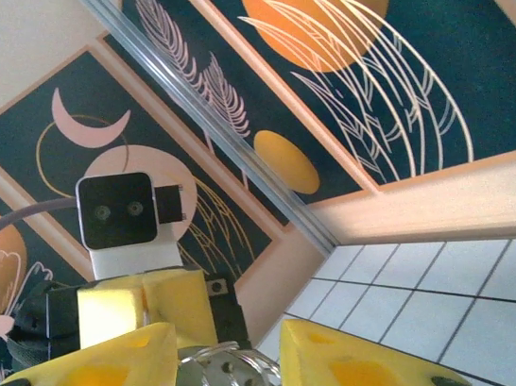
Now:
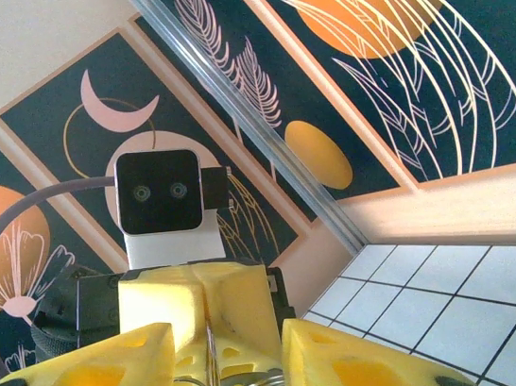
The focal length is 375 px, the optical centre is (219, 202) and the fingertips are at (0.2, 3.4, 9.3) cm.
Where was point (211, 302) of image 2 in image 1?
[149, 303]
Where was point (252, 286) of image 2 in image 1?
[189, 288]
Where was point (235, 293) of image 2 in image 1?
[172, 295]
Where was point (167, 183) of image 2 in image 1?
[125, 202]
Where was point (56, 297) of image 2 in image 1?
[30, 312]
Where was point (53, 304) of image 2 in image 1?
[27, 318]
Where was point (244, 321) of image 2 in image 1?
[181, 319]
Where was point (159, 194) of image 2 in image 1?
[118, 213]
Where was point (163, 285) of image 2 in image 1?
[113, 291]
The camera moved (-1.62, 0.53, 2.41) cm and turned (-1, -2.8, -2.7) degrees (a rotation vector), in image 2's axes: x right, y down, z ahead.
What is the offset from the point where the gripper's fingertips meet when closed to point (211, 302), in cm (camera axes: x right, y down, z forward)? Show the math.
In image 1: (149, 303)
Lens distortion: small
Without the rotation = (149, 303) rotated by (1, 2.8, 2.7) degrees = (164, 292)
Shift in x = 164 - 211 = -47 px
Pixels from centre = 164 - 219 = -55 px
Depth = (focal length * move right - pixels from centre * move ahead) / shift = (375 * (-1.62) - (-55) * 2.41) / (-47) = (-607.5 - (-132.55)) / (-47) = -474.95 / (-47) = 10.1 cm
Right of the camera = (x - centre x) * depth / focal length = (211 - 219) * 10.1 / 375 = -0.2 cm
Down from the camera = (y - centre y) * depth / focal length = (302 - 202) * 10.1 / 375 = 2.7 cm
From the fingertips = (right, down, depth) - fingertips = (-0.2, 2.7, 10.1) - (0.2, 3.4, 9.3) = (-0.4, -0.7, 0.8) cm
Between the fingers? maybe
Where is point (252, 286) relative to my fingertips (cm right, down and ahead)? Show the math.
In image 1: (189, 288)
Lens distortion: small
Without the rotation = (189, 288) rotated by (1, 2.8, 2.7) degrees = (204, 280)
Shift in x = 204 - 252 = -48 px
Pixels from centre = 204 - 219 = -15 px
Depth = (focal length * move right - pixels from centre * move ahead) / shift = (375 * (-1.62) - (-15) * 2.41) / (-48) = (-607.5 - (-36.15)) / (-48) = -571.35 / (-48) = 11.9 cm
Right of the camera = (x - centre x) * depth / focal length = (252 - 219) * 11.9 / 375 = 1.0 cm
Down from the camera = (y - centre y) * depth / focal length = (286 - 202) * 11.9 / 375 = 2.7 cm
From the fingertips = (right, down, depth) - fingertips = (1.0, 2.7, 11.9) - (0.2, 3.4, 9.3) = (0.8, -0.7, 2.6) cm
Between the fingers? no
